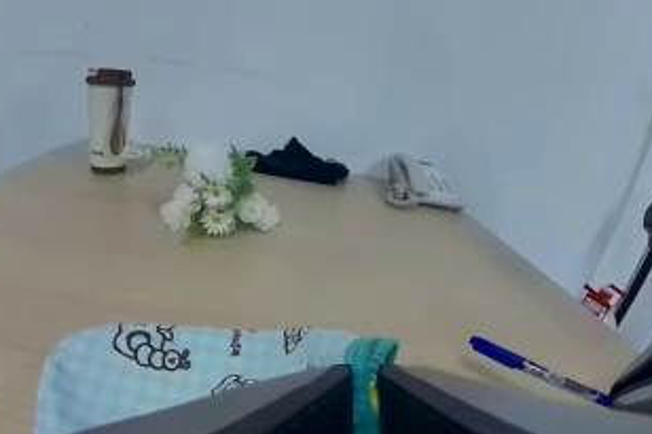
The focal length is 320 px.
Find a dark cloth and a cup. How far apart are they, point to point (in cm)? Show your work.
Dark cloth: pixel (297, 164), depth ≈ 77.4 cm
Cup: pixel (109, 119), depth ≈ 45.8 cm
Difference across the image ≈ 28.2 cm
Depth difference = 77.4 - 45.8 = 31.6 cm
Total distance = sqrt(difference across the image^2 + depth difference^2) = sqrt(28.2^2 + 31.6^2) = 42.4 cm
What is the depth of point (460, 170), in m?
1.003
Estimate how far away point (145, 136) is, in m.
0.729
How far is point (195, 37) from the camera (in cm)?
67.6
